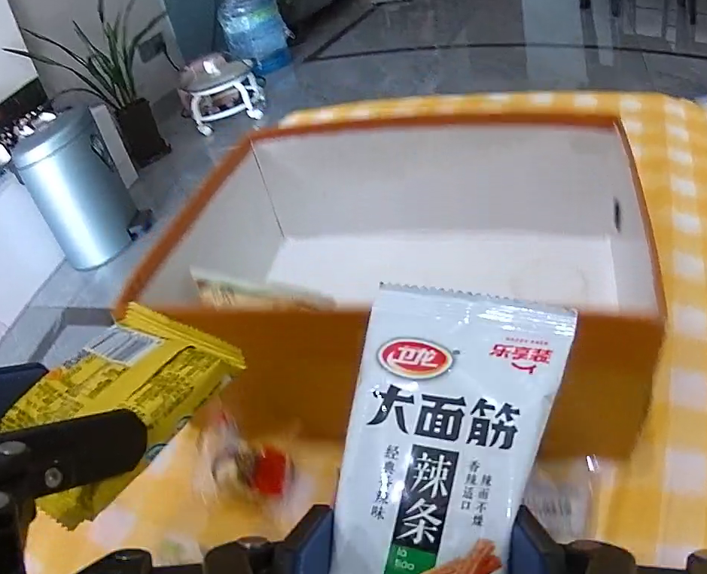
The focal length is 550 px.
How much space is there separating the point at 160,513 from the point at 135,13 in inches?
89.45

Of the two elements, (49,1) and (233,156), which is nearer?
(233,156)

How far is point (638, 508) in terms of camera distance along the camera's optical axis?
25.5cm

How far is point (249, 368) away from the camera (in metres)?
0.304

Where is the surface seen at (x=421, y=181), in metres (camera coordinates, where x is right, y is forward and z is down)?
(0.052, 0.441, -0.084)

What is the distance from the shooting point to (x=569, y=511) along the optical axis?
239mm

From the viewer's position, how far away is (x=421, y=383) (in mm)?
140

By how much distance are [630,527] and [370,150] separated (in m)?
0.322

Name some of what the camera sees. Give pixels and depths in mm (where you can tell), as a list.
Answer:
- orange box (580,359)
- white spicy-strip packet (443,449): 131 mm
- chip bag (248,293)

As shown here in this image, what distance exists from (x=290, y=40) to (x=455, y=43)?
2.727 ft

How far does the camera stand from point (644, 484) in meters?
0.264

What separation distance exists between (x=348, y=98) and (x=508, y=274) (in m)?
1.650

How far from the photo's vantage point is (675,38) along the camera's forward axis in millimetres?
2027

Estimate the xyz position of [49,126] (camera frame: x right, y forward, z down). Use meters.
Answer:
(-0.798, 1.291, -0.450)

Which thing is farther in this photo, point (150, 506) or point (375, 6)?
point (375, 6)

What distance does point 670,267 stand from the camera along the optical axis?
386 millimetres

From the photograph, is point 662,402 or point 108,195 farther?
point 108,195

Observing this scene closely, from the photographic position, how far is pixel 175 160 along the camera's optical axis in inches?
72.96
